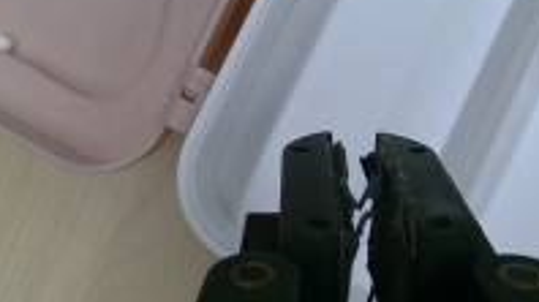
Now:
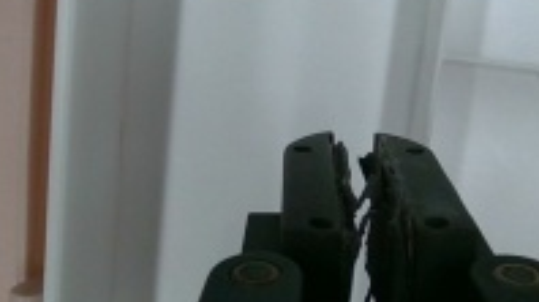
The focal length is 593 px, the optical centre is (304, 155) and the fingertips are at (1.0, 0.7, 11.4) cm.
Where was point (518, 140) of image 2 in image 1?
out of view
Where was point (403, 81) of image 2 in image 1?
[513, 32]
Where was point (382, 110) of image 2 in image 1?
[490, 48]
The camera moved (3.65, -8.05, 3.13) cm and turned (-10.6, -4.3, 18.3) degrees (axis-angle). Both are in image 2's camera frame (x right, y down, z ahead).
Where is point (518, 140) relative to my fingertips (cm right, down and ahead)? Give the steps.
In image 1: out of view, so can't triangulate
Depth ≈ 14.3 cm
Right of the camera = (x − centre x) × depth ÷ focal length = (518 − 304) × 14.3 ÷ 593 = 5.2 cm
Down from the camera = (y − centre y) × depth ÷ focal length = (140 − 155) × 14.3 ÷ 593 = -0.4 cm
Offset = (right, down, depth) − fingertips = (5.2, -0.4, 14.3) − (1.0, 0.7, 11.4) = (4.2, -1.1, 2.9) cm
Between the fingers? no
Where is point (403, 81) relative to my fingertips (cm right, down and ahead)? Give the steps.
In image 1: (513, 32)
Lens distortion: small
With the camera's turn undone = (513, 32) rotated by (10.6, 4.3, -18.3) degrees = (507, -167)
Disparity in y = -167 − 81 = -248 px
Pixels from centre = -167 − 155 = -322 px
Depth = (focal length × move down − pixels from centre × move ahead) ÷ disparity = (593 × (-8.05) − (-322) × 3.13) ÷ (-248) = (-4773.65 − (-1007.86)) ÷ (-248) = -3765.79 ÷ (-248) = 15.2 cm
Right of the camera = (x − centre x) × depth ÷ focal length = (403 − 304) × 15.2 ÷ 593 = 2.5 cm
Down from the camera = (y − centre y) × depth ÷ focal length = (81 − 155) × 15.2 ÷ 593 = -1.9 cm
Offset = (right, down, depth) − fingertips = (2.5, -1.9, 15.2) − (1.0, 0.7, 11.4) = (1.5, -2.6, 3.8) cm
Between the fingers? no
